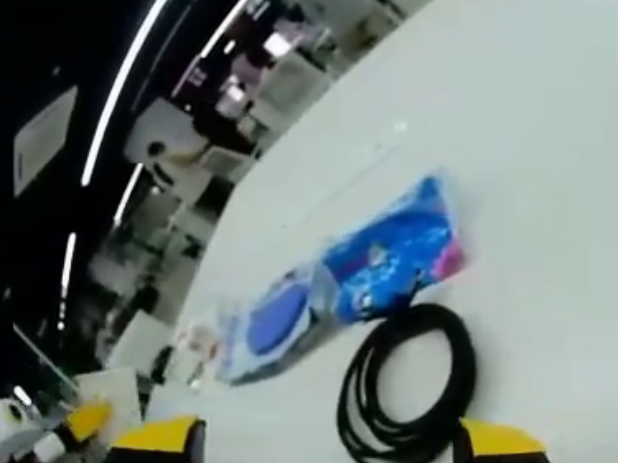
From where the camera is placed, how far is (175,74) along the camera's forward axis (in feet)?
15.263

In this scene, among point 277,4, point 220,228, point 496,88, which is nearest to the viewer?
point 496,88

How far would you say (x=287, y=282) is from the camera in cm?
42.2

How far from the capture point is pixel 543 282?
0.163 m

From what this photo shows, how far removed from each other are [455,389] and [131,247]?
540.9cm

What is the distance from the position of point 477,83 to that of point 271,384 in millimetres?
398

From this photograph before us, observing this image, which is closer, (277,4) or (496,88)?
(496,88)

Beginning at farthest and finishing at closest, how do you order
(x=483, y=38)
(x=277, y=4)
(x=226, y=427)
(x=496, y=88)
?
(x=277, y=4), (x=483, y=38), (x=226, y=427), (x=496, y=88)

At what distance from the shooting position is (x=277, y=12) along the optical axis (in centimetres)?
287.7

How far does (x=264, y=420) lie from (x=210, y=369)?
8.54 inches

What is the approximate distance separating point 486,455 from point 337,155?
0.524m

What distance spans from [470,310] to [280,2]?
348.3 centimetres

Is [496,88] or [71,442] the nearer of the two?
[71,442]

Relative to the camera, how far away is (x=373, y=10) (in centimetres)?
233.7

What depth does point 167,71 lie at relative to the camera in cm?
458.6

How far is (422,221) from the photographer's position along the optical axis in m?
0.262

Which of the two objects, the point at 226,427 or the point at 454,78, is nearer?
the point at 226,427

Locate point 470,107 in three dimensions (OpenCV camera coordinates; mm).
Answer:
(167, -133, 322)

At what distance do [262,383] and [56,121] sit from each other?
3.521m

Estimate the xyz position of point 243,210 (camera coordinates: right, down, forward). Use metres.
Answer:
(-0.176, -0.058, 0.923)

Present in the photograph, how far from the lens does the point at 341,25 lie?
2.422 m

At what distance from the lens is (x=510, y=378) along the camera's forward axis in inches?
5.86

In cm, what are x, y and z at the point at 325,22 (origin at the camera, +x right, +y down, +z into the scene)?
(11.5, -167.9, 242.7)
